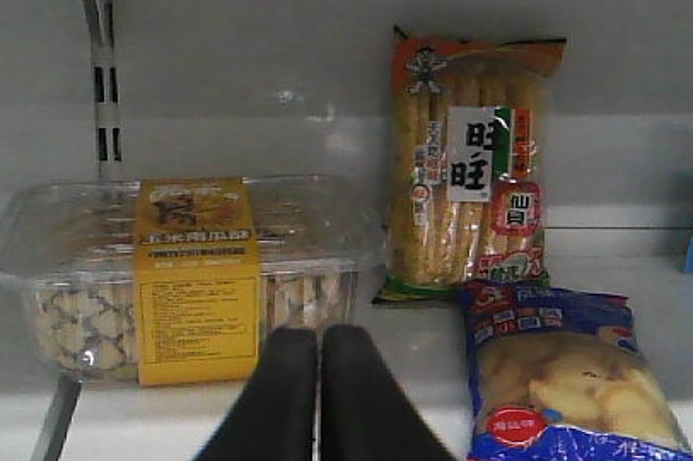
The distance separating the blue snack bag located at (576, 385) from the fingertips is 392 mm.
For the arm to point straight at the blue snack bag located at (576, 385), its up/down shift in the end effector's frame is 207 mm down.
